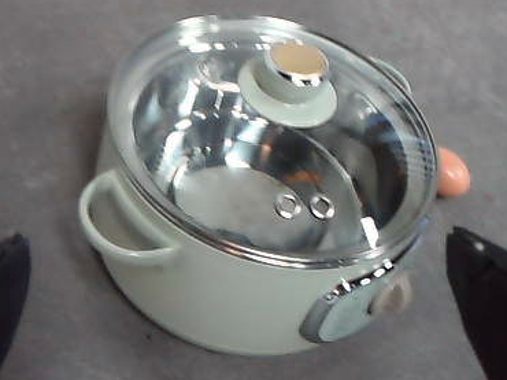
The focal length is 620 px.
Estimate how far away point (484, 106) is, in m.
0.74
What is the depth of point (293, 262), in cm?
36.2
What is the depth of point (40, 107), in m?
0.59
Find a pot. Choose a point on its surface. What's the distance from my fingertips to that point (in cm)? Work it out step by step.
Where the fingertips would meet: at (238, 251), depth ≈ 13.3 cm
Pot: at (203, 291), depth ≈ 38.5 cm
Forward = object depth - fingertip depth = 38.5 - 13.3 = 25.2 cm
Right of the fingertips ≈ -2.2 cm
Down from the fingertips ≈ 7.6 cm
Distance = √(forward² + right² + down²) = √(25.2² + (-2.2)² + 7.6²) = 26.4 cm
